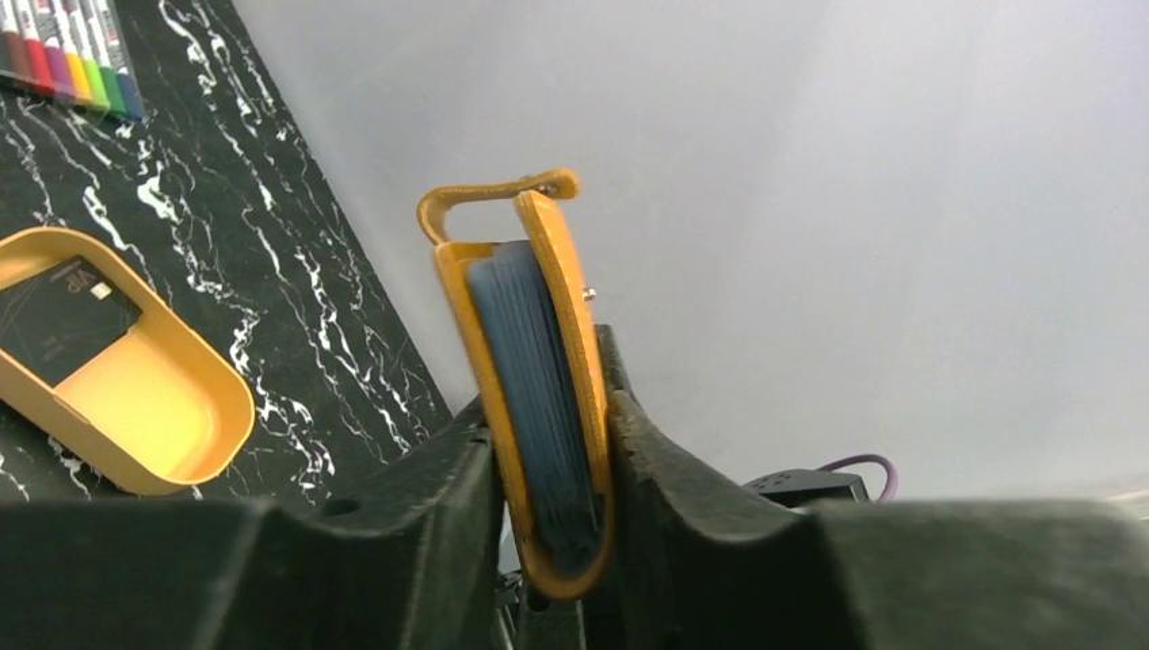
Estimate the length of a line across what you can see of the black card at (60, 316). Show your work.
Physical size ≈ 5.9 cm
Edges: (32, 277), (91, 357)
Size in the image = √((91 - 32)² + (357 - 277)²) = 99 px
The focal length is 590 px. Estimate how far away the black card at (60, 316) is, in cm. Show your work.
Distance = focal length · physical size / size in the image = 590 · 5.9 / 99 = 35.2 cm
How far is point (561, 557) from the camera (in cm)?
11.1
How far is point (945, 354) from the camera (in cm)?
63.2
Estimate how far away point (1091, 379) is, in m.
0.602
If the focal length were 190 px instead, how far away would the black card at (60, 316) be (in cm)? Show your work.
Distance = focal length · physical size / size in the image = 190 · 5.9 / 99 = 11.3 cm
